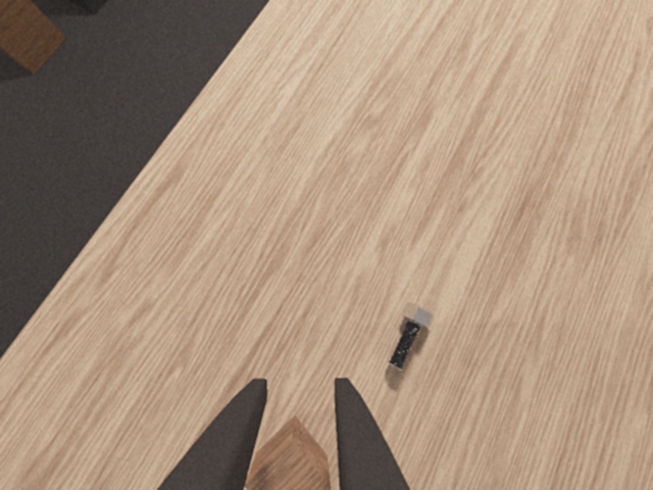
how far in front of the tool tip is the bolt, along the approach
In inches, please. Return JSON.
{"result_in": 2.6}
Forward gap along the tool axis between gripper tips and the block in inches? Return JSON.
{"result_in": 0.9}
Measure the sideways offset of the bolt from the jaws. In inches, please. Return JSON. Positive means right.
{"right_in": 2.8}
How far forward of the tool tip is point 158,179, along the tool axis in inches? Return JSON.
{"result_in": 4.1}
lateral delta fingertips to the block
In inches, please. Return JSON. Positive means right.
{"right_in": -0.3}
